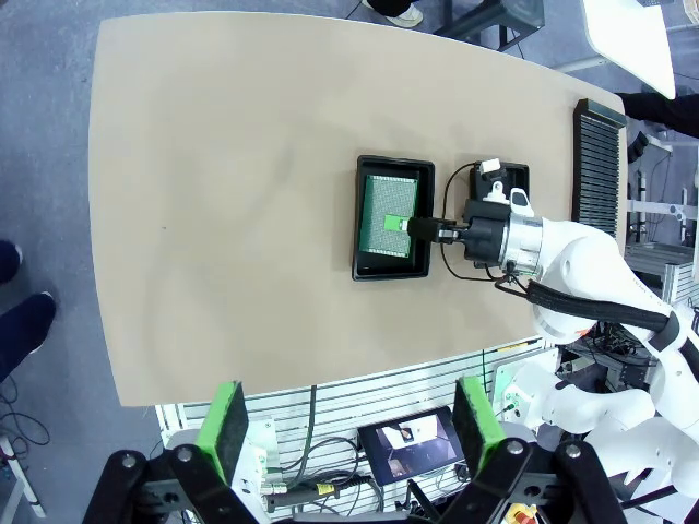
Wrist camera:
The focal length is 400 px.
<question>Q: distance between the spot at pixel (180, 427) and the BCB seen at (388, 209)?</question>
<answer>about 58.8 centimetres</answer>
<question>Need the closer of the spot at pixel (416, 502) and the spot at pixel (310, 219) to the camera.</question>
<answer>the spot at pixel (310, 219)</answer>
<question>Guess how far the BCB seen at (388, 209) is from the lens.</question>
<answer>about 62.8 centimetres</answer>
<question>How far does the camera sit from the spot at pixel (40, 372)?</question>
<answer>about 118.9 centimetres</answer>
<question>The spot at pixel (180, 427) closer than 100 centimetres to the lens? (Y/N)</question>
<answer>Y</answer>
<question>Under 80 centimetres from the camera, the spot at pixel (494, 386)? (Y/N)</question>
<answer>N</answer>
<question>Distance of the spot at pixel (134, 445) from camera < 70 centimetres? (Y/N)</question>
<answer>N</answer>
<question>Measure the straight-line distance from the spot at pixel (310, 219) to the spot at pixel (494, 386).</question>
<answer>about 70.5 centimetres</answer>
